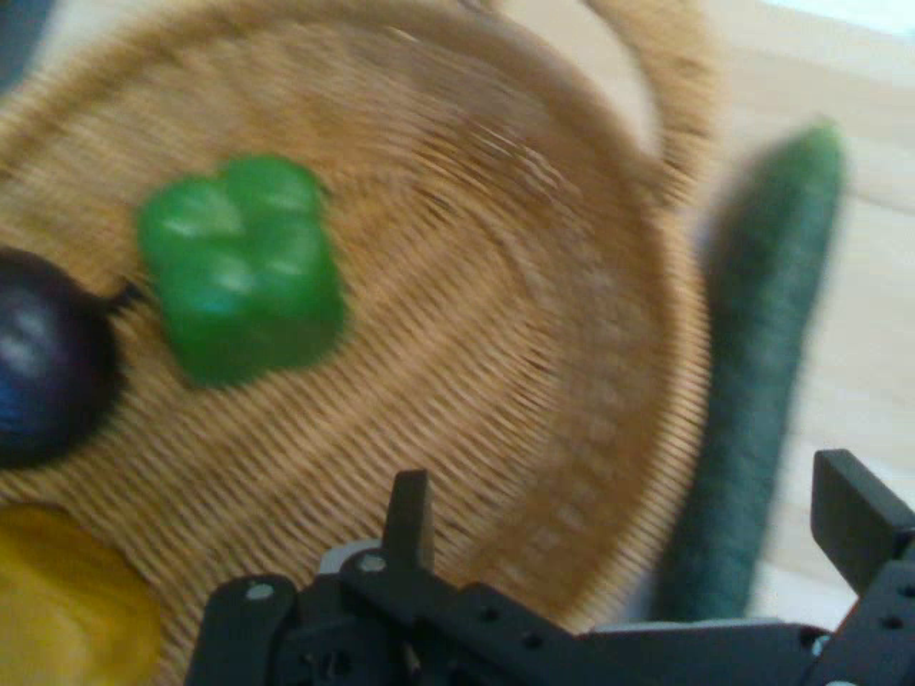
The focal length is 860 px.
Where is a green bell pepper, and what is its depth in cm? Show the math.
Location: (243, 269)
Edges: (153, 296), (331, 243)
Span in pixels = √((331 - 153)² + (296 - 243)²) = 186 px
Actual span ≈ 5.8 cm
Distance from the camera = focal length × actual span / span in pixels = 860 × 5.8 / 186 = 26.8 cm
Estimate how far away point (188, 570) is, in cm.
32.9
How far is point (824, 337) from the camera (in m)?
0.326
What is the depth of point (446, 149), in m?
0.341
